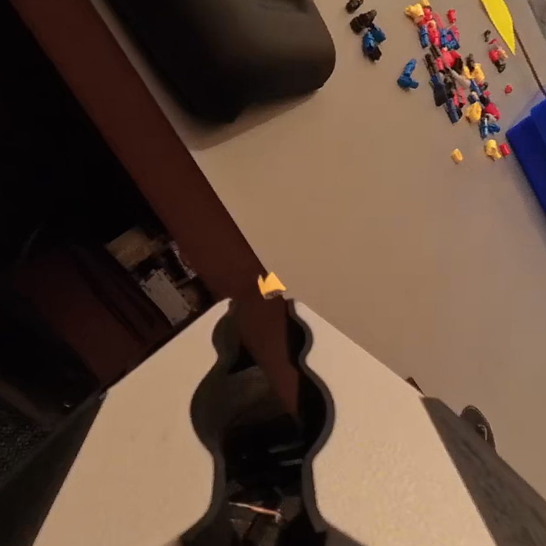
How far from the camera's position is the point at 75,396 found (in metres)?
0.711

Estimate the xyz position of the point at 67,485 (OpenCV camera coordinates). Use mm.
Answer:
(-33, 34, 71)

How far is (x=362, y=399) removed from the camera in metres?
0.092

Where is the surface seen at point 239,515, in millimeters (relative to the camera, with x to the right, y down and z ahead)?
(-15, 110, 198)

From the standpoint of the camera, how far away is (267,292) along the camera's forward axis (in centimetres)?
16.3

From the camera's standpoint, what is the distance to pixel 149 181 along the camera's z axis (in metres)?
0.181

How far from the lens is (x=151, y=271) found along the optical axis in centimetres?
75.6

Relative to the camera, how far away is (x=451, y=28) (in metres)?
0.423

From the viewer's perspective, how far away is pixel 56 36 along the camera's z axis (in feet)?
0.583

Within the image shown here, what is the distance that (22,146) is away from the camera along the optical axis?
9.39 inches

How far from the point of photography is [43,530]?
63 mm

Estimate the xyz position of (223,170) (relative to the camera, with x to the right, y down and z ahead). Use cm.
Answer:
(-1.7, -3.3, 17.5)
